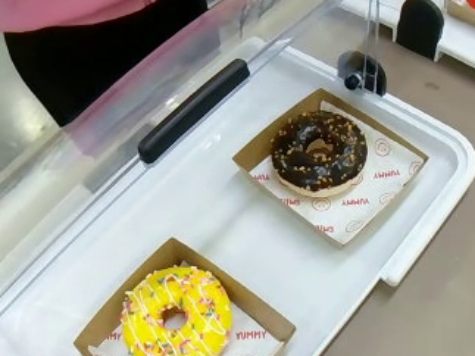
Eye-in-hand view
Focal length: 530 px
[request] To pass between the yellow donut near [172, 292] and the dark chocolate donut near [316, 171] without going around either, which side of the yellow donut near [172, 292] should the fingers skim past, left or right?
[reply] right
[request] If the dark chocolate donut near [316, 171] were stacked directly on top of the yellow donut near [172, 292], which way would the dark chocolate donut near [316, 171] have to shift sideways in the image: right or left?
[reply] left
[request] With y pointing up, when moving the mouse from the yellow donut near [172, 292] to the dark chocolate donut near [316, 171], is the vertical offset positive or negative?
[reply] positive
